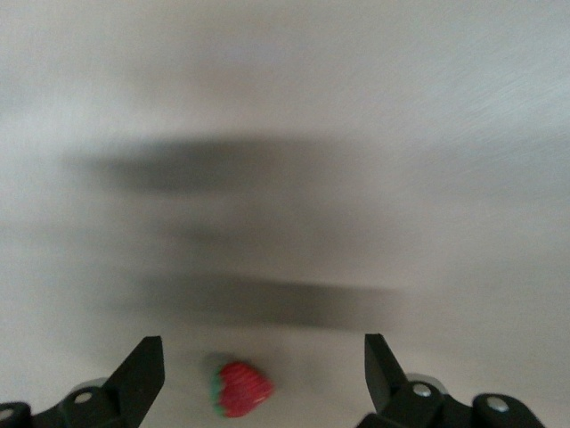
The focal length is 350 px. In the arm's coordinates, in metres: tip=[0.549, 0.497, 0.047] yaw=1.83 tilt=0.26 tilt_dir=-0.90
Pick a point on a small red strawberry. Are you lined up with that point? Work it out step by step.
Small red strawberry: pixel (240, 388)
Spot straight below the gripper: (285, 301)
Offset right in the picture ≈ -0.028 m
Offset up in the picture ≈ -0.060 m
Picture right, in the arm's axes = (cos(yaw), sin(yaw)) = (cos(1.83), sin(1.83)) = (-0.256, 0.967)
Picture up, in the arm's axes = (-sin(yaw), cos(yaw)) = (-0.967, -0.256)
Move = offset right · picture right + offset up · picture up = -0.028 · (-0.256, 0.967) + (-0.060) · (-0.967, -0.256) = (0.065, -0.012) m
Goal = tip + move = (0.549, 0.497) + (0.065, -0.012) = (0.614, 0.485) m
Distance to move = √(0.065² + (-0.012)²) = 0.066 m
Lined up (within 0.02 m)? 0.066 ≥ 0.02, so no
